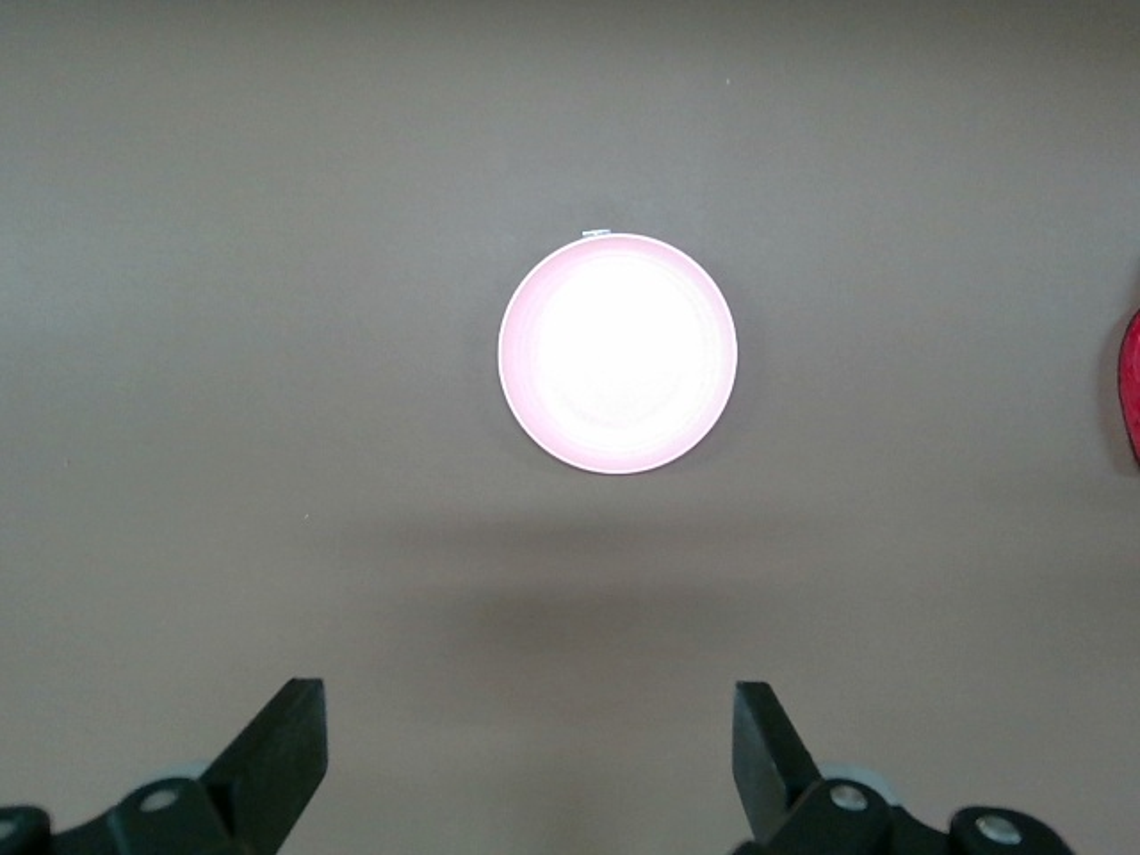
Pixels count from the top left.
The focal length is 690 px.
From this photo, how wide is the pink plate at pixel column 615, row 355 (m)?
0.198 m
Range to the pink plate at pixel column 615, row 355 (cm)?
59.2 cm
